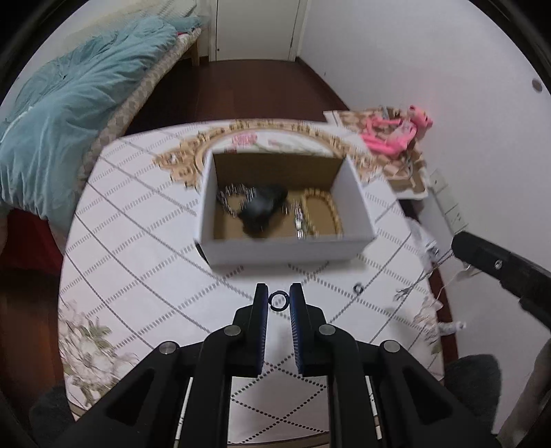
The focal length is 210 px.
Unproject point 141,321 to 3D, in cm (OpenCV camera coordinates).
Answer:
(-15.8, 10.1, 19.4)

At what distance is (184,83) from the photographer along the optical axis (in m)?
1.292

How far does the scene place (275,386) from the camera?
185 millimetres

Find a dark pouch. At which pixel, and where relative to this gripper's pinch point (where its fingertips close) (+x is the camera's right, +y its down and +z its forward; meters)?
(262, 207), offset (-0.016, -0.064, 0.097)

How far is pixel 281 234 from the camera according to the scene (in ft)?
0.881

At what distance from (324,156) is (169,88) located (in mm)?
1723

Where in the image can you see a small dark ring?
(278, 301)

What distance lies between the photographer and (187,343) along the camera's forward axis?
19.4 centimetres

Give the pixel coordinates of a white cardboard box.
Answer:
[286, 246]

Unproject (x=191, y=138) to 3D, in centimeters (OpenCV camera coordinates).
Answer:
(-15.7, -17.4, 33.5)

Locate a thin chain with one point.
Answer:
(424,276)

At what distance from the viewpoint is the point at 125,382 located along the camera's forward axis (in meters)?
0.043

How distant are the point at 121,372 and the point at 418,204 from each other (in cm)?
107.9

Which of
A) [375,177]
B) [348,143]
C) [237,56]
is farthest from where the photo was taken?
[237,56]

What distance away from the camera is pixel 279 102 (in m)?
1.231

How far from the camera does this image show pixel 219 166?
0.821 ft

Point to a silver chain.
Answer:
[234, 196]

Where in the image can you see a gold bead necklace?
(324, 210)

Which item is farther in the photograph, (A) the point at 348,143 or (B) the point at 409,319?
(A) the point at 348,143

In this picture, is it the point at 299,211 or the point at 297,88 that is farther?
the point at 297,88

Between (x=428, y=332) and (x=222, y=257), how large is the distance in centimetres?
30.4

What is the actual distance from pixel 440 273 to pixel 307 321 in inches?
36.15

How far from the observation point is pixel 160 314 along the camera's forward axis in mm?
203
